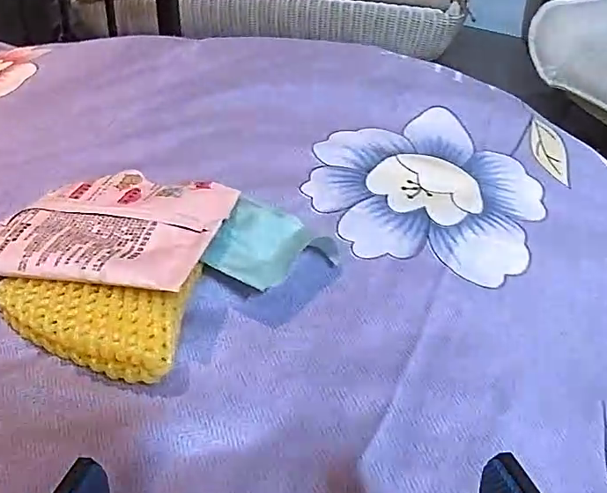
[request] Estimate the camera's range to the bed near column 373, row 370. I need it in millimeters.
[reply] 214 mm.
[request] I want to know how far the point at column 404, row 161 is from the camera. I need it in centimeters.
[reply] 31.8 cm.
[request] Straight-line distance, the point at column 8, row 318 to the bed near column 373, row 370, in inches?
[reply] 6.5 in.
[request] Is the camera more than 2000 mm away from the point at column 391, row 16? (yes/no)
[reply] No.
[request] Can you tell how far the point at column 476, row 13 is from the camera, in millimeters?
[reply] 2278 mm.
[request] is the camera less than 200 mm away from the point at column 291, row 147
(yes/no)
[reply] No.
